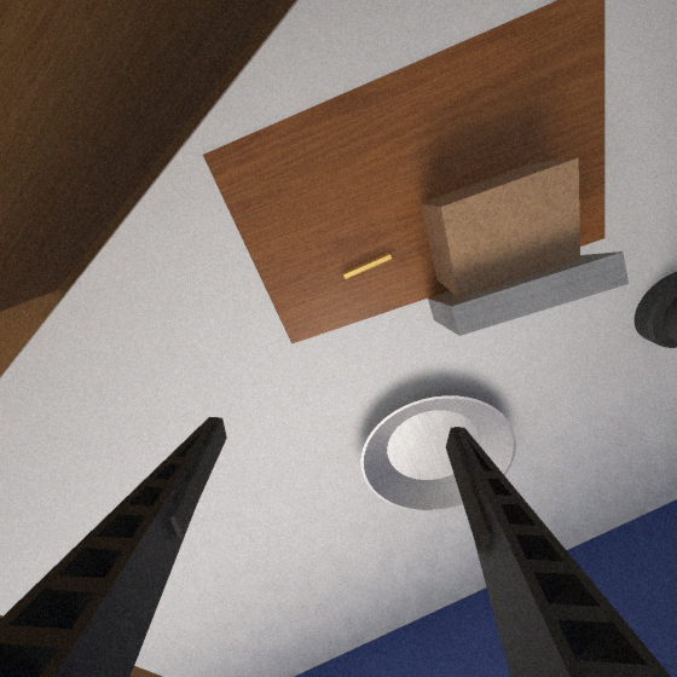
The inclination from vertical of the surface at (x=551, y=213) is 90 deg.
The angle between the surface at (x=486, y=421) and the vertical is 58 deg.
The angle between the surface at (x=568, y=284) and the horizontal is 15 deg.
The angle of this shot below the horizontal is 65 deg.
